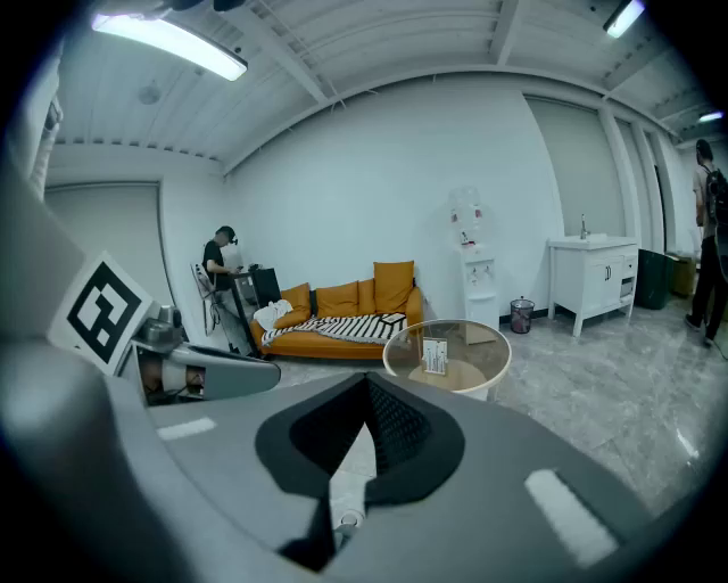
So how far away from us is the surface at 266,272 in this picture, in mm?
2026 mm
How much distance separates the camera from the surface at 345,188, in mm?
1608 mm
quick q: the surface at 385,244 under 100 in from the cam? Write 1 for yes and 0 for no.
1
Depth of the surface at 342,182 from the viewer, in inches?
63.0 in
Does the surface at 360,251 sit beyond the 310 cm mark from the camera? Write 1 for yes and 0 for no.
0
